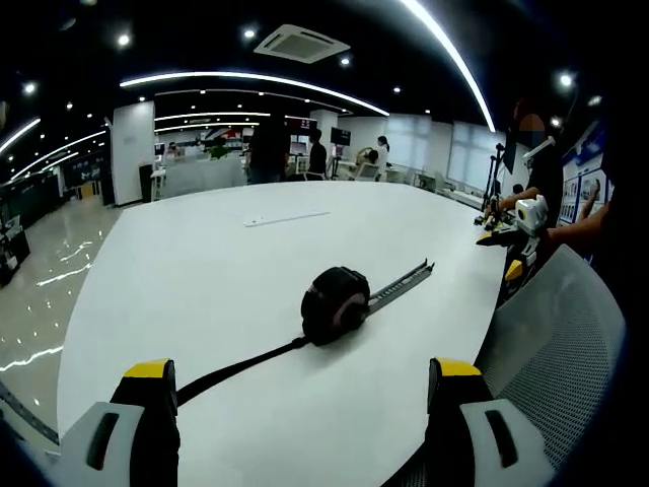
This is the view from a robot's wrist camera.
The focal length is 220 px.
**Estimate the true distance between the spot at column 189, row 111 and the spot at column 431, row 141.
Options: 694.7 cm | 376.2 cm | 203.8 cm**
694.7 cm

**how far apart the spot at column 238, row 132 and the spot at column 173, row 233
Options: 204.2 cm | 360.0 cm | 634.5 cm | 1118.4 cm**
634.5 cm

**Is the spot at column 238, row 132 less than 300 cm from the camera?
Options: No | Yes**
No

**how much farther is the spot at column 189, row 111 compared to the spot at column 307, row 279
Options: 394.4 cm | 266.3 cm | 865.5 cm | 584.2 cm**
394.4 cm

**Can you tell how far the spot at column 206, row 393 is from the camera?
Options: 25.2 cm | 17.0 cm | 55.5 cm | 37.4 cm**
17.0 cm

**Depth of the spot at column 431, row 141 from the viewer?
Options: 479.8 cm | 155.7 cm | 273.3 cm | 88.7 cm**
479.8 cm

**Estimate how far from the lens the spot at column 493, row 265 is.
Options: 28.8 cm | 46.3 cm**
46.3 cm

